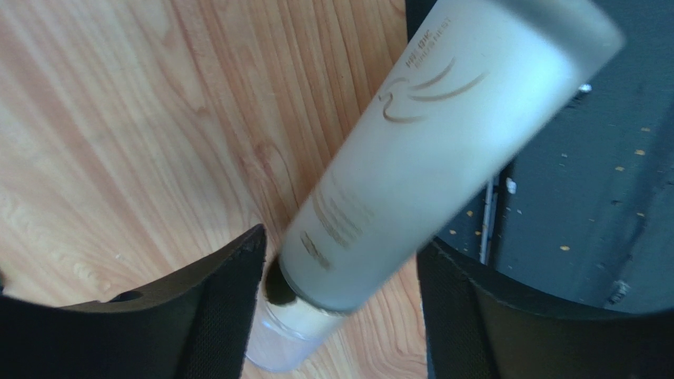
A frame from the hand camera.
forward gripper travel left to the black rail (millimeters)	13
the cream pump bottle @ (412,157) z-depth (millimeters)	90
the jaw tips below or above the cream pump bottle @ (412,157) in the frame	below
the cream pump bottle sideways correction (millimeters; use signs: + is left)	-19
